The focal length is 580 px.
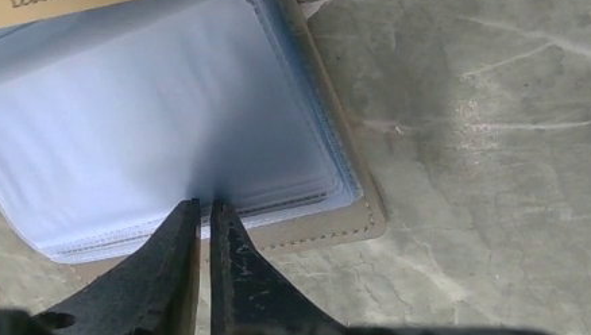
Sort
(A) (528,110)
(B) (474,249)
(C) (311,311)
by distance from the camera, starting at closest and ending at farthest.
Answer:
(C) (311,311), (A) (528,110), (B) (474,249)

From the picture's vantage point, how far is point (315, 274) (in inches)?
6.68

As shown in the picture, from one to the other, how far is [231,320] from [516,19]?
83mm

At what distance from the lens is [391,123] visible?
0.451ft

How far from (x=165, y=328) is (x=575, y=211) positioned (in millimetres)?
104

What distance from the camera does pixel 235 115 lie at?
130mm

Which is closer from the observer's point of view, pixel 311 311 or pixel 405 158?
pixel 311 311

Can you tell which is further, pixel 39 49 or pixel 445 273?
pixel 445 273

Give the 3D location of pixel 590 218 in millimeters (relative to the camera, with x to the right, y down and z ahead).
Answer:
(67, 11, 141)

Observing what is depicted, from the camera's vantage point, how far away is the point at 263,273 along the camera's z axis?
0.095m

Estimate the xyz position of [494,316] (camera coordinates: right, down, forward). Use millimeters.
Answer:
(53, 40, 164)

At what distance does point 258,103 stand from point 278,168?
0.017 meters

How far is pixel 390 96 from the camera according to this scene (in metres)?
0.134

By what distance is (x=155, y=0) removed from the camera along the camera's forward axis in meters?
0.119

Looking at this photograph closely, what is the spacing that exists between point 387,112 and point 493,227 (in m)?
0.040

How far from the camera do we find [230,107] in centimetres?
12.9

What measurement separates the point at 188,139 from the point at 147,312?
0.210 feet

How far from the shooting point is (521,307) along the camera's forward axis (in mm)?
161

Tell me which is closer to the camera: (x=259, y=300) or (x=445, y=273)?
(x=259, y=300)

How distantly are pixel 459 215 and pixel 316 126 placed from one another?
45mm

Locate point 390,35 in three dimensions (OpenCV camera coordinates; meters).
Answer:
(0.020, -0.028, 0.126)

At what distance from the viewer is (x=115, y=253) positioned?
0.545ft

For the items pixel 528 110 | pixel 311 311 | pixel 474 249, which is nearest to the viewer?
pixel 311 311
